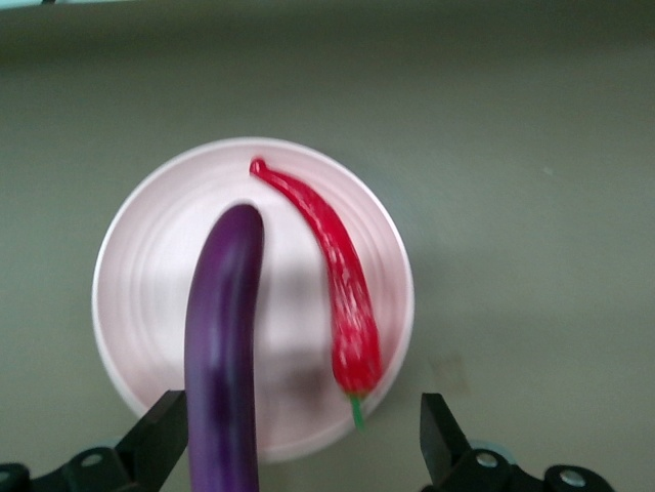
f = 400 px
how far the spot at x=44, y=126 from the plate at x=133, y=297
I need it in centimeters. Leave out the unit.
13.5
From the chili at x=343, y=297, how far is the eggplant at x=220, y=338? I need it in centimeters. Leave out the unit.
7.7
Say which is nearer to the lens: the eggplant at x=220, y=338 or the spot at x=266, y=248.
eggplant at x=220, y=338
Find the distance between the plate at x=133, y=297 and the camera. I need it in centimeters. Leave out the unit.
25.9
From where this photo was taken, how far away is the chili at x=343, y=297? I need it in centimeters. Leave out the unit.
24.8
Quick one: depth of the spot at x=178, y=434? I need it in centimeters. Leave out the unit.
14.3
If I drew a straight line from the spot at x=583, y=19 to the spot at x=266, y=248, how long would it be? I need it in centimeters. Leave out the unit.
27.4
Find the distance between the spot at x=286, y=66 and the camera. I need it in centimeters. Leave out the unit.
27.5
